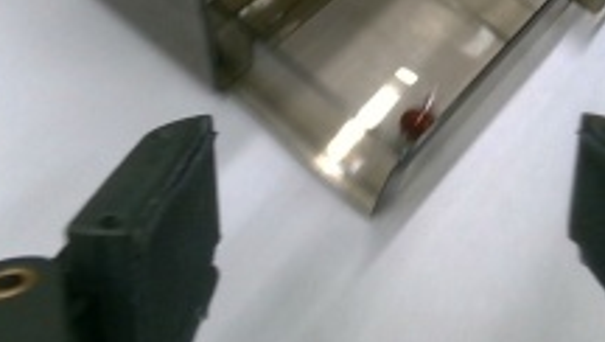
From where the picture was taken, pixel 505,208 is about 17.0 cm away.
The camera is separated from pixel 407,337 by 15.4 cm.
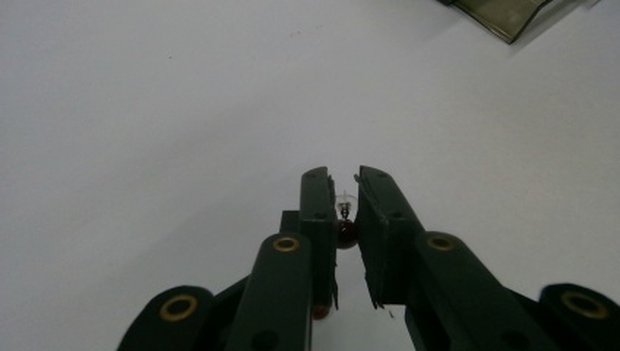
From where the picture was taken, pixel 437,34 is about 23.8 cm away.
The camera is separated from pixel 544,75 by 22.1 cm.
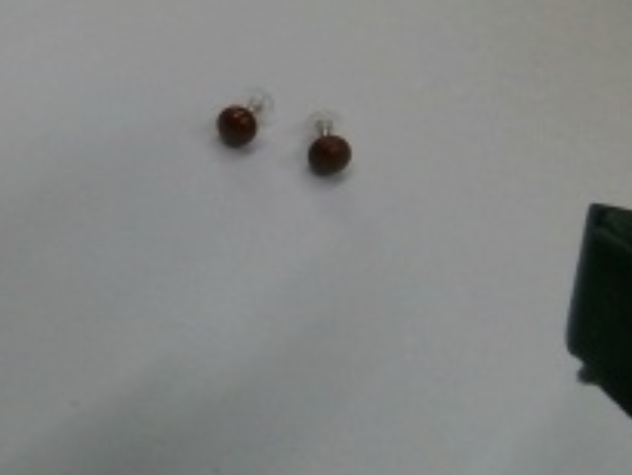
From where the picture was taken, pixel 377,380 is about 15.6 cm away.
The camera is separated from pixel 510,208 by 19.7 cm.
